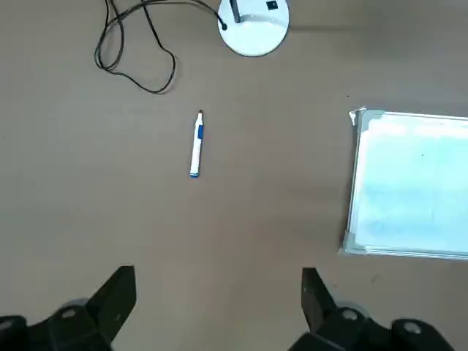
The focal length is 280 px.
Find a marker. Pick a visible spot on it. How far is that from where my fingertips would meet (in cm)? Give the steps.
Where the fingertips would meet: pixel (220, 271), depth ≈ 15.6 cm
Marker: pixel (199, 123), depth ≈ 57.3 cm
Ahead = object depth − fingertip depth = 57.3 − 15.6 = 41.7 cm
Right of the fingertips ≈ -6.4 cm
Down from the fingertips ≈ -16.3 cm
Total distance = √(ahead² + right² + down²) = √(41.7² + (-6.4)² + (-16.3)²) = 45.2 cm
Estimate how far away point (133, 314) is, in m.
0.619
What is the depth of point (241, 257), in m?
0.605
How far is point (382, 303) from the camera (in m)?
0.613
